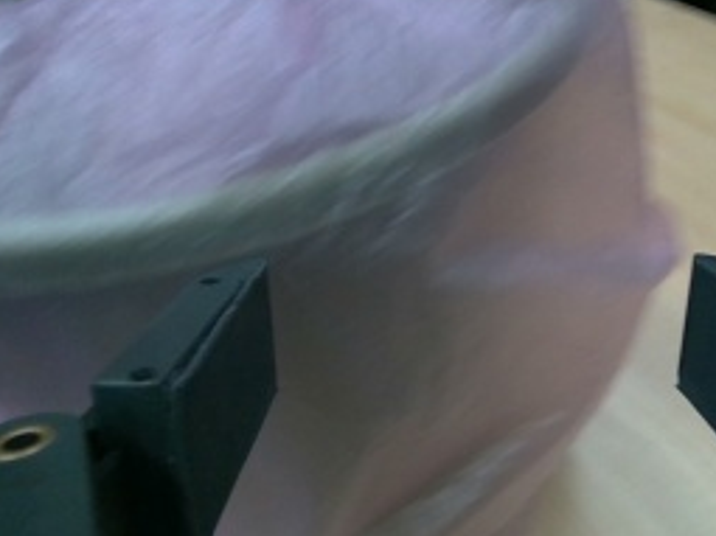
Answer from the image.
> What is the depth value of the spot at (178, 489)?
6.8 cm
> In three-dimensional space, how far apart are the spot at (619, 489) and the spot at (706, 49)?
43.1 cm
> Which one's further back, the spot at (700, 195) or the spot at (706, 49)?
The spot at (706, 49)
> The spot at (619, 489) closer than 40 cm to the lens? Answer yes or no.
Yes
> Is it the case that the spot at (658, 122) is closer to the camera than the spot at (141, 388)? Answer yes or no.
No
